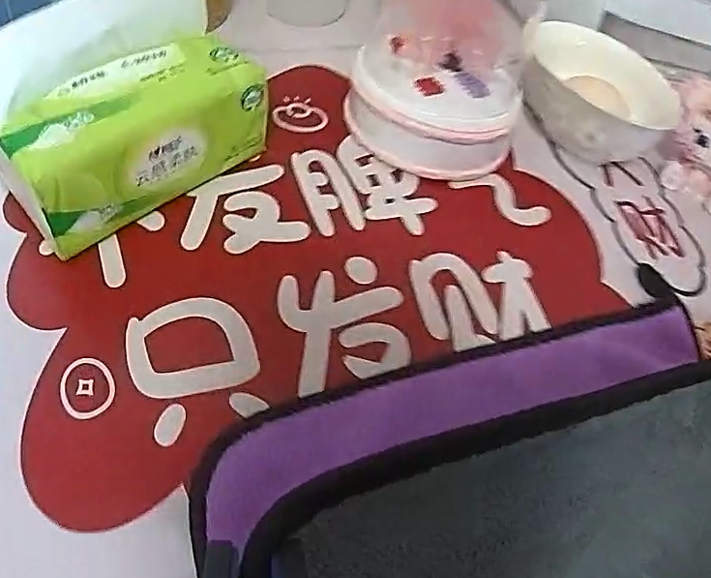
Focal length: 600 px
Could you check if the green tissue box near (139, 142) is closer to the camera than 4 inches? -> No
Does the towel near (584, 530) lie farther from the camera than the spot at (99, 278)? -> No
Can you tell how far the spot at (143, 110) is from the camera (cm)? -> Around 25.8 centimetres
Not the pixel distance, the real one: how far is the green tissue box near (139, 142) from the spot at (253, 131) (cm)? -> Around 7.3 centimetres
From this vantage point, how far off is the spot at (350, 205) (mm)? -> Around 325 millimetres
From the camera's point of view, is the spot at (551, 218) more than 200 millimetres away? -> Yes
